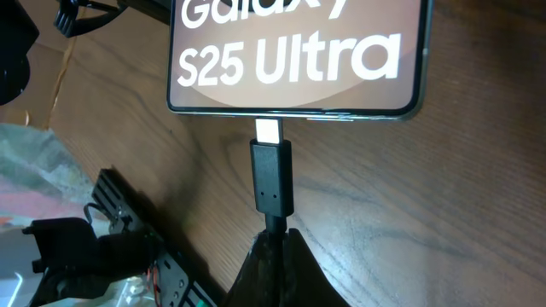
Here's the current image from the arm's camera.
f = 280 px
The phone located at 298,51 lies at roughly 2.8 in from the camera.
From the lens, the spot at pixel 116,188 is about 19.2 in away.
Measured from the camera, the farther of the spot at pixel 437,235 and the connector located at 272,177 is the spot at pixel 437,235.
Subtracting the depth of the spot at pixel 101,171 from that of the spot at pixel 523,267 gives -12.7 in.
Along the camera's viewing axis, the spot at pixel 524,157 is 8.3 in out.
